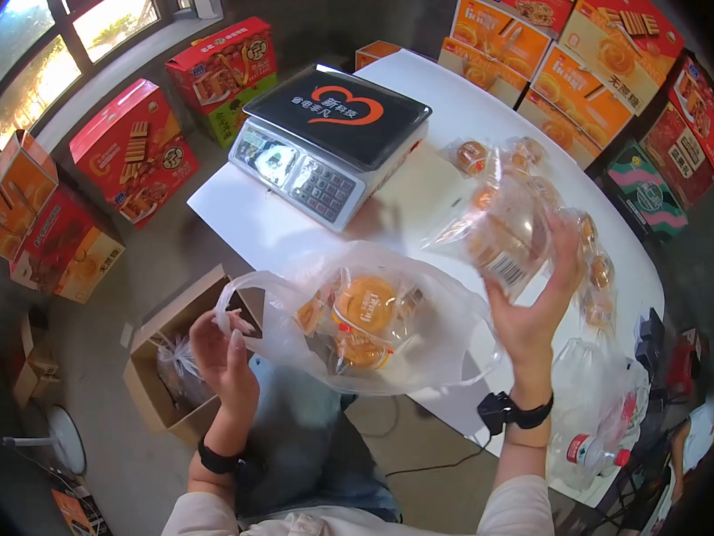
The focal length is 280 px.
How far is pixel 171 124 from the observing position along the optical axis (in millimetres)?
795

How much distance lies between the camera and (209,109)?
89.9cm

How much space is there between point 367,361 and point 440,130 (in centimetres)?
61.1

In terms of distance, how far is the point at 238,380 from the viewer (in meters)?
0.229

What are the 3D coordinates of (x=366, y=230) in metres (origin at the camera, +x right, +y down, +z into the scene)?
(0.019, -0.070, 0.515)

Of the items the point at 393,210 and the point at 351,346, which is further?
the point at 393,210

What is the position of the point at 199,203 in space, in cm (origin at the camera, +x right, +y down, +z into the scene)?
(-35.5, -14.5, 53.4)

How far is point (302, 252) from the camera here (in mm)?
508

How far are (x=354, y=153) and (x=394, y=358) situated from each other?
360mm

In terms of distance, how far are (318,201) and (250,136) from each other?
9.01 inches

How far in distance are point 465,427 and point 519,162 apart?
581mm

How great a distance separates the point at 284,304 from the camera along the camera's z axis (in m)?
0.313

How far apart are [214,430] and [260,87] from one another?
4.295ft

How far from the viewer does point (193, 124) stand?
41.26 inches

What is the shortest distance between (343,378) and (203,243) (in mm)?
746

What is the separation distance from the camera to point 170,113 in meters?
0.748

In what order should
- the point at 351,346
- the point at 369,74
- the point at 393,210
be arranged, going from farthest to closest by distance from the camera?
the point at 369,74, the point at 393,210, the point at 351,346

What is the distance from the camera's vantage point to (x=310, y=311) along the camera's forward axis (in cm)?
37.5

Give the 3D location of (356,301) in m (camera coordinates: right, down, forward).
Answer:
(0.000, 0.044, 0.361)

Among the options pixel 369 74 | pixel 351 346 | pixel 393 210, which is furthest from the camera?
pixel 369 74

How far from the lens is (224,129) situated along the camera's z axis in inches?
40.27
